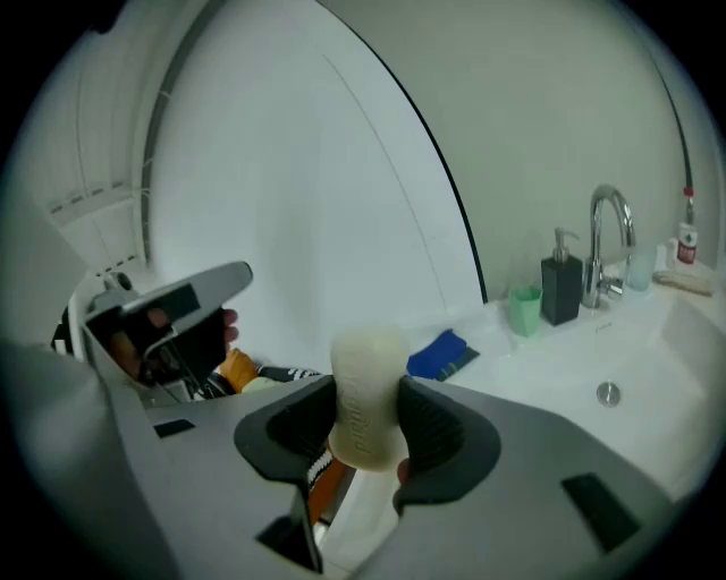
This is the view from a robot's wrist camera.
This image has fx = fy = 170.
Q1. Please tell me the depth of the point at (301, 227) as seen from the camera. [cm]
A1. The camera's distance to the point at (301, 227) comes out to 49.2 centimetres.

Q2. Does the point at (320, 303) fall at a range of less than 100 centimetres from the camera? Return a boolean.
A2. true

Q3. The point at (301, 227) is how far from the point at (237, 278)? [cm]
A3. The vector from the point at (237, 278) to the point at (301, 227) has a length of 41.4 centimetres.

Q4. What distance is the point at (372, 423) from the camera at? [cm]
A4. The point at (372, 423) has a depth from the camera of 8.5 centimetres.

Q5. What's the straight distance from the point at (411, 167) over to the point at (372, 423)? [cm]
A5. From the point at (411, 167) to the point at (372, 423) it is 43.4 centimetres.

